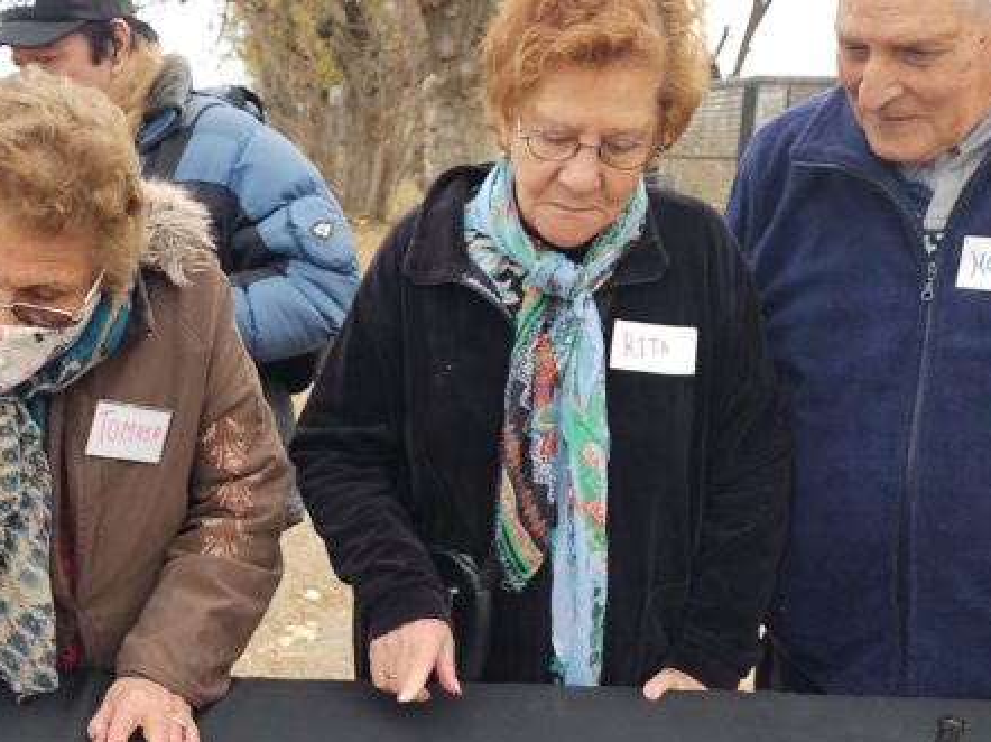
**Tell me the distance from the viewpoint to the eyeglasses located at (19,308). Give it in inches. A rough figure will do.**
54

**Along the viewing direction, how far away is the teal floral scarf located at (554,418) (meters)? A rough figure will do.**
1.57

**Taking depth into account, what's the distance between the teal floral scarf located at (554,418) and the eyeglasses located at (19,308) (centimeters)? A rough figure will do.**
54

